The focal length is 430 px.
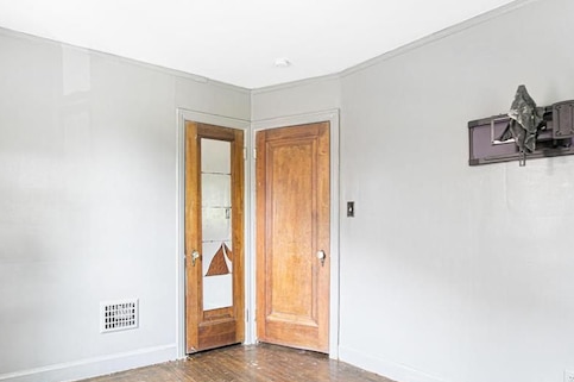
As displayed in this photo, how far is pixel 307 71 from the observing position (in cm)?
402

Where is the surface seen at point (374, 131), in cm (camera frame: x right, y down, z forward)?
(73, -49, 368)

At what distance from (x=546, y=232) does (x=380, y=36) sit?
1741mm

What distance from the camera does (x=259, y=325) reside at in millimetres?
4309

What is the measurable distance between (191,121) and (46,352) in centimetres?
226

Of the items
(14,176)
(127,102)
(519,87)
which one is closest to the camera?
(519,87)

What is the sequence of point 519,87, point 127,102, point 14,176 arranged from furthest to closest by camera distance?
point 127,102
point 14,176
point 519,87

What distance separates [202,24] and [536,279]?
2684 mm

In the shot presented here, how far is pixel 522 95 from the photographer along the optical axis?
100 inches

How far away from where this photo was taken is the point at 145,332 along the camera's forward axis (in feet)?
11.9

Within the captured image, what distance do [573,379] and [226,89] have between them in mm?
3545

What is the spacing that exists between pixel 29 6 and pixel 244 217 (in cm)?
246

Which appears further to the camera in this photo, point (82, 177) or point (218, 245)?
point (218, 245)

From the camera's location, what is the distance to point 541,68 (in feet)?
8.75

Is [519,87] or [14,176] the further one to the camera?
[14,176]

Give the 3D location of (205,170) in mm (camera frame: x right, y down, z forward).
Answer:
(-781, -189, 4116)

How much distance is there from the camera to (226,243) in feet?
13.9

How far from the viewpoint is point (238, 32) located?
3.18 metres

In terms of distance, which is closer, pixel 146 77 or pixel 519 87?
pixel 519 87

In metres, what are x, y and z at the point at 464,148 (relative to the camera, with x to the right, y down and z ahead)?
(1.21, -0.29, 3.04)

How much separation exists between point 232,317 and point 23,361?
5.97 feet

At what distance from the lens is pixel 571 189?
2495 mm

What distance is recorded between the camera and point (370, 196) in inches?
145
